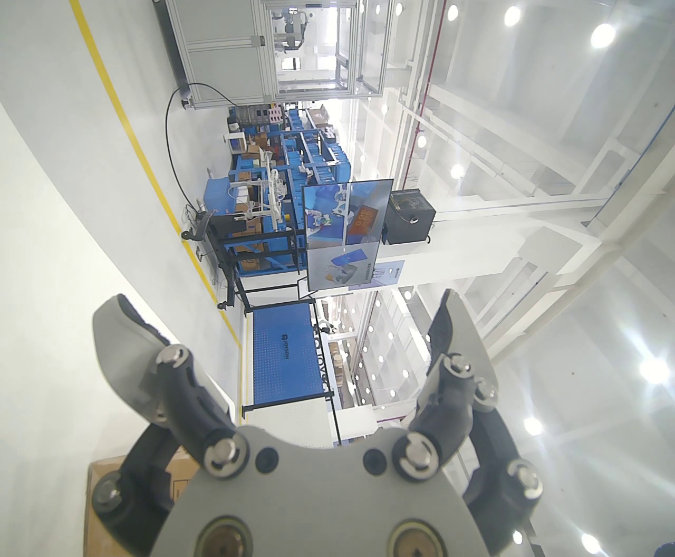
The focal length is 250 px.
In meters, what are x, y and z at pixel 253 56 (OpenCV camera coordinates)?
(-0.638, -2.087, 2.213)

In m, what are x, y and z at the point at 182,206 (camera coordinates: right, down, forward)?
(-1.200, -0.657, 2.131)

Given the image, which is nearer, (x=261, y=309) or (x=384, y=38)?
(x=384, y=38)

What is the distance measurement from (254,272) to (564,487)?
6.316 meters

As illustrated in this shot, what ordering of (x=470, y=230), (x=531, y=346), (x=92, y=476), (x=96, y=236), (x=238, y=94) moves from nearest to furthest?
1. (x=92, y=476)
2. (x=96, y=236)
3. (x=238, y=94)
4. (x=470, y=230)
5. (x=531, y=346)

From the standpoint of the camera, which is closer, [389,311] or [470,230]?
[470,230]

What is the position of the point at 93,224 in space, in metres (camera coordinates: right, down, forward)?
(-1.041, -0.267, 1.093)

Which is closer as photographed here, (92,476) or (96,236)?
(92,476)

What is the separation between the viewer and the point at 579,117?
3.513m

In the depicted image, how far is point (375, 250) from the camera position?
2.786 metres

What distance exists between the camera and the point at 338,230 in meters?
2.487

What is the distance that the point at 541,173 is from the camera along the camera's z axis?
388.4cm

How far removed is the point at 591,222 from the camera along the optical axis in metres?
3.624

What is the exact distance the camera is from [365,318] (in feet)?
21.721

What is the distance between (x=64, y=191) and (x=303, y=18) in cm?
284.4

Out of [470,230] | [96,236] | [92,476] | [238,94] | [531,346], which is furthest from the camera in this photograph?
[531,346]

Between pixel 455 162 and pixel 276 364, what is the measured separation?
16.073 feet

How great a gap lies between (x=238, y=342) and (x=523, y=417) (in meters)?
5.747

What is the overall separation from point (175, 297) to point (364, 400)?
5.878m

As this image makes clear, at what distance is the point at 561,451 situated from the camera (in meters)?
4.079

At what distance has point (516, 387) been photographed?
5295 millimetres

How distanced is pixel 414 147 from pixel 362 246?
4.085 meters

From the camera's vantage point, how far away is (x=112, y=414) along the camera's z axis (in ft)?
1.036
